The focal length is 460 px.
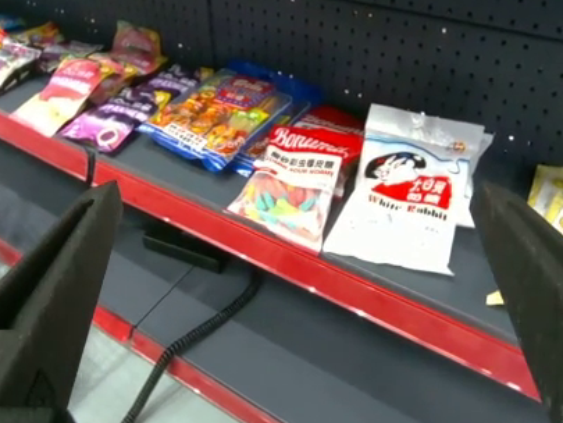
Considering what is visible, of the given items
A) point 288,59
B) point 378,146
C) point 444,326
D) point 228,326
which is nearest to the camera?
point 444,326

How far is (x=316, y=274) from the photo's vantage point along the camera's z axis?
1.706 ft

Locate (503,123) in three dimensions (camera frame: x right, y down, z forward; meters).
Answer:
(0.299, -0.118, 0.630)

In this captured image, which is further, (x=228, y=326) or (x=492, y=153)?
(x=228, y=326)

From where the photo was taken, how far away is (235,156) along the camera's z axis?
2.045ft

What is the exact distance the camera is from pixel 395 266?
50.4 centimetres

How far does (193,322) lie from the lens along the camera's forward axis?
914 millimetres

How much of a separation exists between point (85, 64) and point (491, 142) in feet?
2.146

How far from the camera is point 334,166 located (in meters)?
0.556

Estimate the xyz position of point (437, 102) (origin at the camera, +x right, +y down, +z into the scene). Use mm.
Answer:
(221, -154, 659)

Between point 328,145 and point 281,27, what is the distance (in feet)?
0.798

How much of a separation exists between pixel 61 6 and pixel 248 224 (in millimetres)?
734

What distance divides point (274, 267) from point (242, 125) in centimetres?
22.0

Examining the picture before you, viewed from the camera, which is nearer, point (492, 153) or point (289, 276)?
point (289, 276)

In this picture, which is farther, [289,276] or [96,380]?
[96,380]

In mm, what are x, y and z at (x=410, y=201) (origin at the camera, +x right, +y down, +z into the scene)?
(148, -11, 529)

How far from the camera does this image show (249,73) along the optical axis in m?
0.751

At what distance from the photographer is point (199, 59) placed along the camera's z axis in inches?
32.97

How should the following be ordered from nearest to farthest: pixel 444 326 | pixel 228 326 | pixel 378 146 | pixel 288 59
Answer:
1. pixel 444 326
2. pixel 378 146
3. pixel 288 59
4. pixel 228 326

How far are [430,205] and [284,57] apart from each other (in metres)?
0.362

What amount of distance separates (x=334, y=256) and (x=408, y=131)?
0.653 feet

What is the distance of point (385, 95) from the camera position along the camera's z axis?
692 mm

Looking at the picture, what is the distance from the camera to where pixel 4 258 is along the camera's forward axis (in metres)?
1.072
